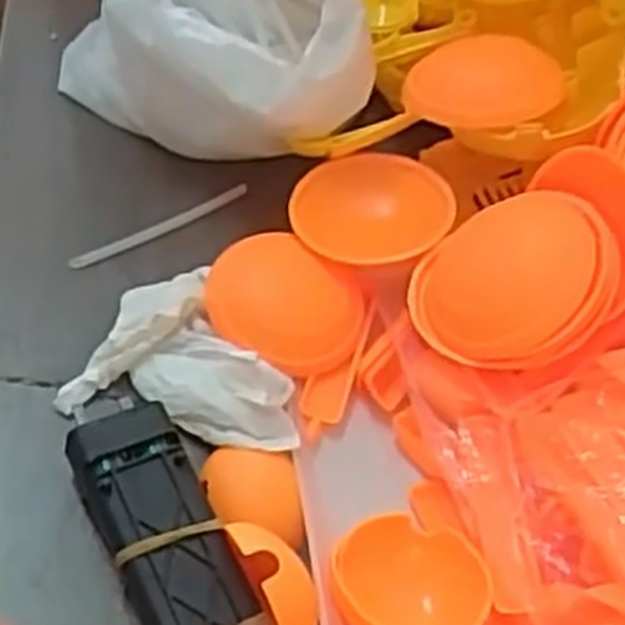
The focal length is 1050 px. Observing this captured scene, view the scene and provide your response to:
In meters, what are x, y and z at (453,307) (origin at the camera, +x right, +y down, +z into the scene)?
(0.043, -0.001, 0.336)

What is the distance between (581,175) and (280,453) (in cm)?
12.7

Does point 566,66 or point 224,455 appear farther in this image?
point 566,66

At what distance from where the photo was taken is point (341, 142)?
385 millimetres

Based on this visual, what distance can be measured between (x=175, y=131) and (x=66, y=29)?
8.6cm

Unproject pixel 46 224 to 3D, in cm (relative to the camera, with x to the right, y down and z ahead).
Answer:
(-10.1, -3.4, 39.3)

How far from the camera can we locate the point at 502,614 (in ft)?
1.009

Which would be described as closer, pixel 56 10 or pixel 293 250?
pixel 293 250

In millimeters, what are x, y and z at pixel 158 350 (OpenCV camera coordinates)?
(-51, 13, 346)

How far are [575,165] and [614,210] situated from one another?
0.020m

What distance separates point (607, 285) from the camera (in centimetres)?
32.3

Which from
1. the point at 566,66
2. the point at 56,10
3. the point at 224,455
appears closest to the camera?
the point at 224,455

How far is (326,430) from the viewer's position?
0.346m

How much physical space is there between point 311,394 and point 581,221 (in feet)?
0.325

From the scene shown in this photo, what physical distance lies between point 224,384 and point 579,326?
0.110 m

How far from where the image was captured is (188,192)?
0.397 metres

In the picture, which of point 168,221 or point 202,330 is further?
point 168,221

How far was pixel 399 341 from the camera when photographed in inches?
14.33

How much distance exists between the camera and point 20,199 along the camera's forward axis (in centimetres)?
40.3

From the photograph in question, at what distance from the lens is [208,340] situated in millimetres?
346

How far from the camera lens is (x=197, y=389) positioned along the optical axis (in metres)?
0.338

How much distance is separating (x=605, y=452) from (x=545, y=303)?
0.046 m

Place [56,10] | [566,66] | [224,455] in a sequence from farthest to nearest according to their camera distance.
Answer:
[56,10] → [566,66] → [224,455]
